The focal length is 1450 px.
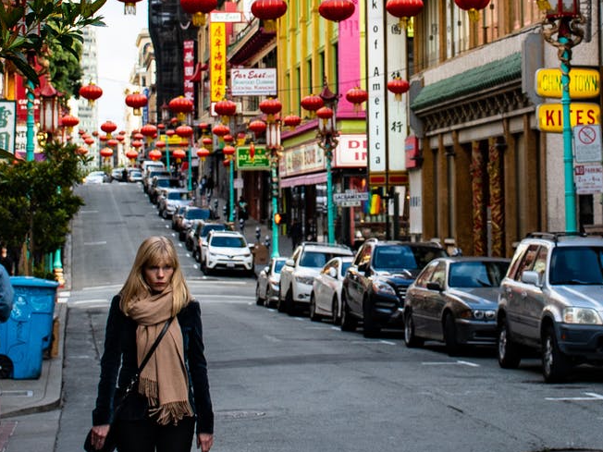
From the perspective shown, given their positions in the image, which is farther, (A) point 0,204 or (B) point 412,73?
(B) point 412,73

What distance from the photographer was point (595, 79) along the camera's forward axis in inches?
1190

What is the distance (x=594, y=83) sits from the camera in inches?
1185

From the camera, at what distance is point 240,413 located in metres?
14.3

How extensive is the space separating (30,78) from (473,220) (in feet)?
114

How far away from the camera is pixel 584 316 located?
16833 millimetres

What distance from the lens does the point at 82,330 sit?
2907 centimetres

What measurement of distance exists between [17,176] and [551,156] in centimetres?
1213

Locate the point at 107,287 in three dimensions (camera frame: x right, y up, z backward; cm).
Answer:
(-669, -215, -5042)

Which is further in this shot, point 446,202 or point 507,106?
point 446,202

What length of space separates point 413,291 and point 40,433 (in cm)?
1121

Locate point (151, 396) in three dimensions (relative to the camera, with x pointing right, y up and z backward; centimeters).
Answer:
(-68, -77, -655)

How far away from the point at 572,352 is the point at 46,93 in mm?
18656

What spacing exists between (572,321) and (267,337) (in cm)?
965

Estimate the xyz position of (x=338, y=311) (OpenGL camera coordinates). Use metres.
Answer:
(0.77, -1.76, -29.62)

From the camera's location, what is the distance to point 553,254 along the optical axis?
724 inches

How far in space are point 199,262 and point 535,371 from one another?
43213 millimetres

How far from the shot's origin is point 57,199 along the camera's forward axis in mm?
31055

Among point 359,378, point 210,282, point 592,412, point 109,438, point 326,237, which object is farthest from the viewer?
point 326,237

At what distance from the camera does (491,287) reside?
22.4m

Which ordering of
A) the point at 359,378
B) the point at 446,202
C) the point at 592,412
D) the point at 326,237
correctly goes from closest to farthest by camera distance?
the point at 592,412 → the point at 359,378 → the point at 446,202 → the point at 326,237

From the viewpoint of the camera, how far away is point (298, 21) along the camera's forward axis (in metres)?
69.7

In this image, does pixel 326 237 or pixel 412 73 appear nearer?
pixel 412 73
